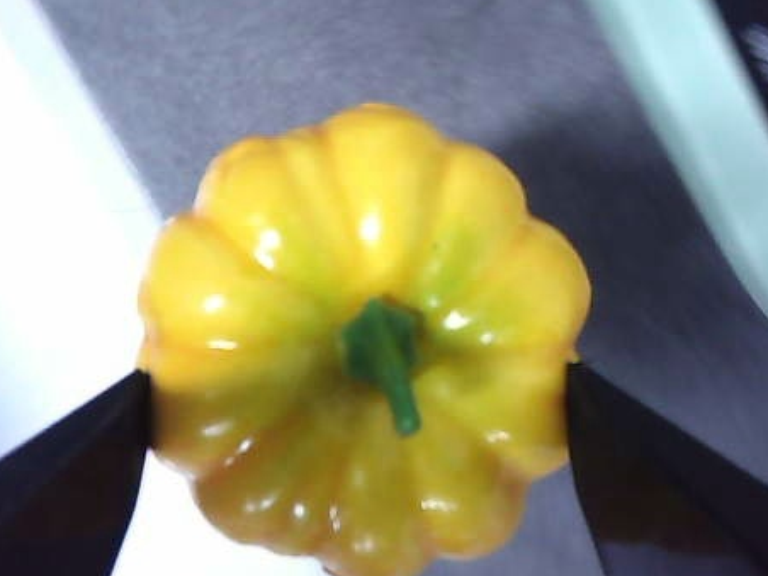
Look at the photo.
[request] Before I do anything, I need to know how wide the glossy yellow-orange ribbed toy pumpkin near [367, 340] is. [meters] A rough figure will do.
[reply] 0.07 meters
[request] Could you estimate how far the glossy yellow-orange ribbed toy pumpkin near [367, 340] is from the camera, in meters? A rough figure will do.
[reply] 0.11 meters
